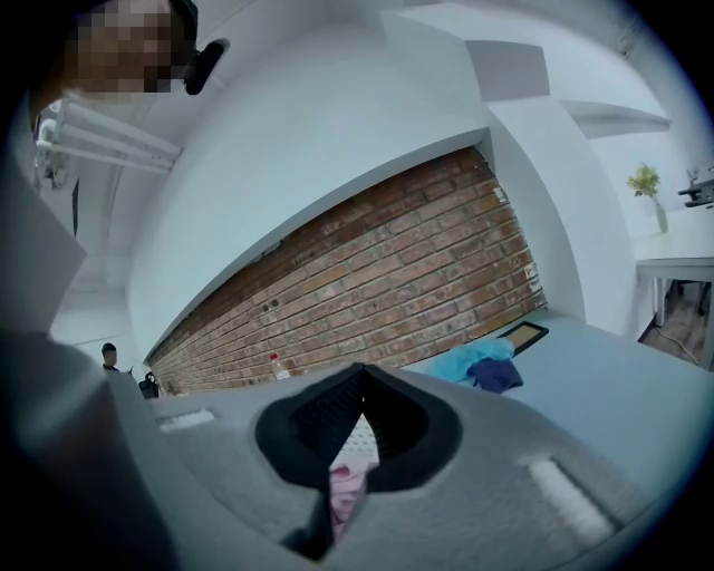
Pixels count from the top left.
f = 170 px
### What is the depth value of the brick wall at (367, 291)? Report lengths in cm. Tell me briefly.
The distance from the camera to the brick wall at (367, 291) is 62.3 cm.

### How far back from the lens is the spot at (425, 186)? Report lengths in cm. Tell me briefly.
The spot at (425, 186) is at a depth of 54.7 cm.

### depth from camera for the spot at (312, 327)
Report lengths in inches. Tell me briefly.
Measured from the camera, the spot at (312, 327) is 27.2 in away.

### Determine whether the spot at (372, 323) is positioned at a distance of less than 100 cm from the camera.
Yep.

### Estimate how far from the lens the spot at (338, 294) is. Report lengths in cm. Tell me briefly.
Measured from the camera, the spot at (338, 294) is 65.3 cm away.

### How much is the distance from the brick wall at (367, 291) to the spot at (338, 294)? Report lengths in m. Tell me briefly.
The distance of the brick wall at (367, 291) from the spot at (338, 294) is about 0.117 m.

